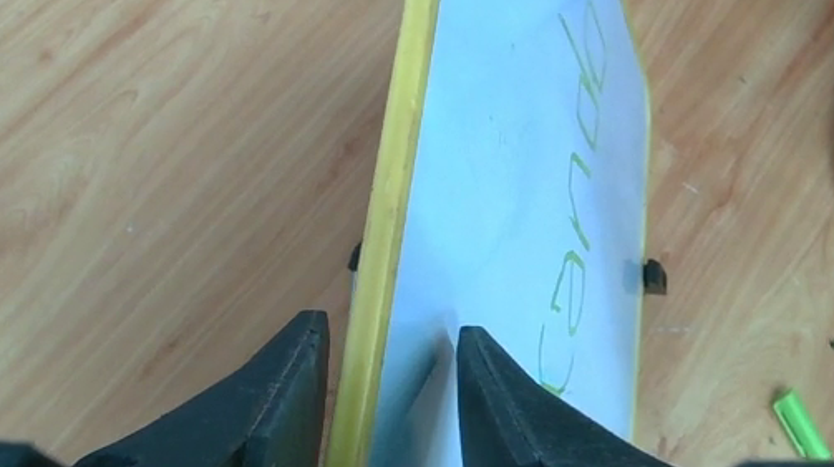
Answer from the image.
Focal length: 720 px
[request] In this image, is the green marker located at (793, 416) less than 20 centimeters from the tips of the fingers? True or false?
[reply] False.
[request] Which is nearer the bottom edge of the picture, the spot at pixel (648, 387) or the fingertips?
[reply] The spot at pixel (648, 387).
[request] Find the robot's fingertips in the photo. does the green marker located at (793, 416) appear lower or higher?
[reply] Lower.
